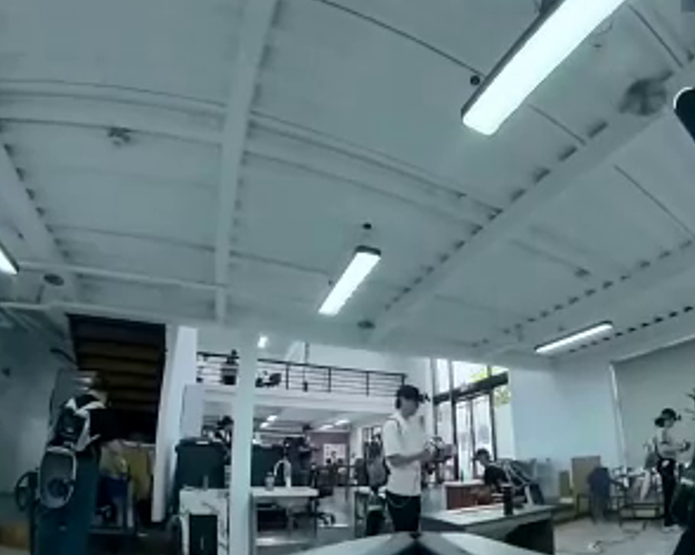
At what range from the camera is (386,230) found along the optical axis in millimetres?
3003

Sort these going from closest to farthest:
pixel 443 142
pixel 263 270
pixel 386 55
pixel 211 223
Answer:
pixel 386 55, pixel 443 142, pixel 211 223, pixel 263 270

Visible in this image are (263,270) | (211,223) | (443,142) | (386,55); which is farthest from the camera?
(263,270)

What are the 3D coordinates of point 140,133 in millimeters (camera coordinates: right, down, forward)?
(-1298, -936, 2185)

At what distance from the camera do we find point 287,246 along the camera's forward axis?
3.31 metres

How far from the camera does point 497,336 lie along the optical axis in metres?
4.64

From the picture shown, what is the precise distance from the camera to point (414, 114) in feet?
6.64

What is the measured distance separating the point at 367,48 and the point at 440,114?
21.91 inches

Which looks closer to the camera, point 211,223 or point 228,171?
point 228,171

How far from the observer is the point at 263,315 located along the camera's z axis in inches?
175.10

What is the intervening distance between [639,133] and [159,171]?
3011 millimetres

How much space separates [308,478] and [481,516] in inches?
110.86

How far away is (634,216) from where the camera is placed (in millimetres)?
2424

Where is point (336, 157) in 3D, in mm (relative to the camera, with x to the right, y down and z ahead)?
(-78, -777, 2358)

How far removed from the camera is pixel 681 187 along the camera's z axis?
204.5 centimetres

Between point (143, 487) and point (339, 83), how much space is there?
4154mm

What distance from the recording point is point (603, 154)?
1.84m

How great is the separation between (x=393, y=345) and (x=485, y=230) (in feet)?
7.39

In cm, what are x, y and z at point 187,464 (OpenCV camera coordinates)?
(-190.7, 202.3, 365.1)

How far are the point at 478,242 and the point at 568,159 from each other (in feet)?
3.30

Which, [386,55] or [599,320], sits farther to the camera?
[599,320]

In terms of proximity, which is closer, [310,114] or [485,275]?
[310,114]

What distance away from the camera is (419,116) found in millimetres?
2030
